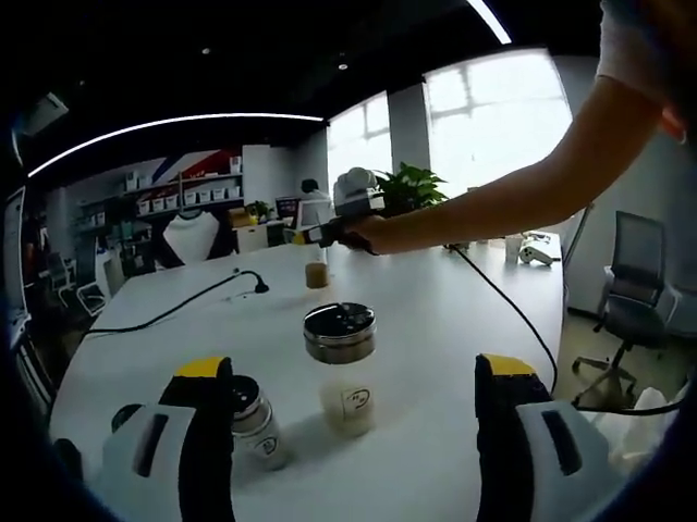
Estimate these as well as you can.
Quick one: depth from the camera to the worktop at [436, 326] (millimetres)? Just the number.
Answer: 348
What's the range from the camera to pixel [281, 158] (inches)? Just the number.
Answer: 191.7
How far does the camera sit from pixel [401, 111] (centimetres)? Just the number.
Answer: 254.0
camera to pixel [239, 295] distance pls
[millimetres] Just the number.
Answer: 510
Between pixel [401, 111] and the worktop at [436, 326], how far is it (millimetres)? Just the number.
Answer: 3044
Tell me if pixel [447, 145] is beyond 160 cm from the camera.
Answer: Yes
